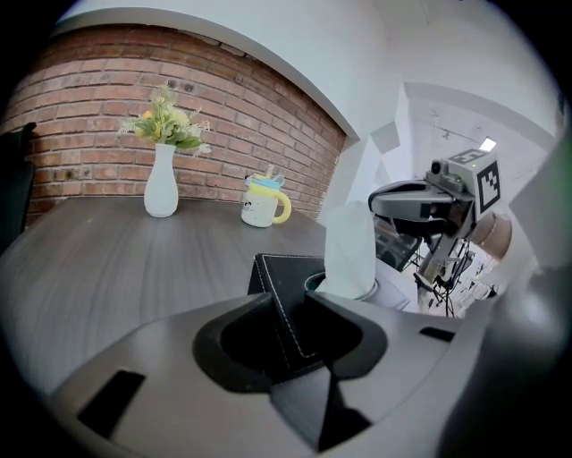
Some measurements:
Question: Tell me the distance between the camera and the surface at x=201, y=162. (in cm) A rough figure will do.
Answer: 47 cm

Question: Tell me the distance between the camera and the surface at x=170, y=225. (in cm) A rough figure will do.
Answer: 29 cm

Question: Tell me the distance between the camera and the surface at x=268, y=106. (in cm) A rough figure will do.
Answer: 51 cm

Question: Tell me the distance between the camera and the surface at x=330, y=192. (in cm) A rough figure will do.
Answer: 108 cm

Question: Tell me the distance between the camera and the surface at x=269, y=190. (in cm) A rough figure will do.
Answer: 43 cm

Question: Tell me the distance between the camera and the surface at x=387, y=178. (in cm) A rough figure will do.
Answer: 168 cm

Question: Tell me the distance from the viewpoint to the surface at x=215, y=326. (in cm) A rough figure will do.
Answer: 6 cm

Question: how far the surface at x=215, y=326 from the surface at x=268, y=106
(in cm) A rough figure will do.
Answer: 79 cm

